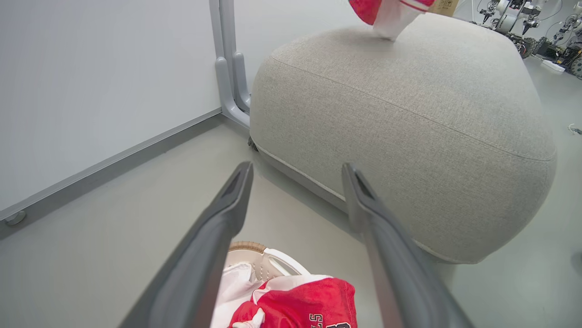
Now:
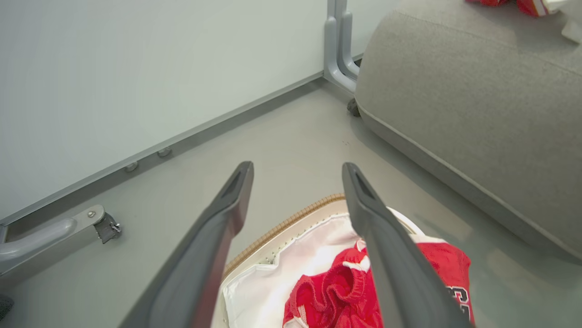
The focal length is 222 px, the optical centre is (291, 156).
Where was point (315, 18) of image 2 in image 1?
[204, 58]
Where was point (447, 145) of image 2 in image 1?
[329, 176]
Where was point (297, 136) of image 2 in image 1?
[196, 178]
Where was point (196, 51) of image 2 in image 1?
[52, 93]
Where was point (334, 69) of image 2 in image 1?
[232, 106]
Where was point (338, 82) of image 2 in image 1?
[237, 119]
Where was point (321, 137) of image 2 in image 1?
[223, 176]
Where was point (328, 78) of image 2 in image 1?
[226, 115]
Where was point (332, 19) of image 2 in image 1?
[222, 59]
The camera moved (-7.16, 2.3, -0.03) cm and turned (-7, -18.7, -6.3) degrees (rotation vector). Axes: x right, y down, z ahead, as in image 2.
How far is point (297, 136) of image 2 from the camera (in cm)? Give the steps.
Match in image 1: (196, 178)
Lens distortion: small
Corrected for the turn = (196, 178) rotated by (7, 18.7, 6.3) degrees = (273, 144)
Parallax in x = 273 - 297 = -24 px
Pixels from centre = 273 - 291 = -18 px
Depth = (focal length * move right - pixels from centre * move ahead) / parallax = (222 * (-7.16) - (-18) * (-0.03)) / (-24) = (-1589.52 - 0.54) / (-24) = -1590.06 / (-24) = 66.3 cm
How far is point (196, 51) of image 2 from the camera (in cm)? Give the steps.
Match in image 1: (52, 93)
Lens distortion: too large to triangulate
Depth: about 48.3 cm
